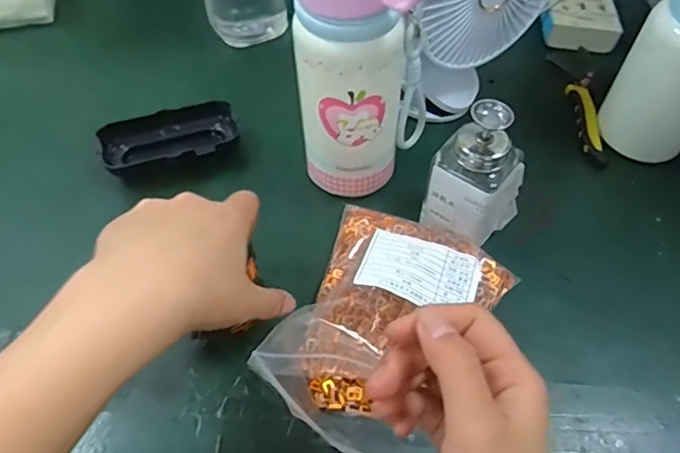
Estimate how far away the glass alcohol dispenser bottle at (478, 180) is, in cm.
39.2
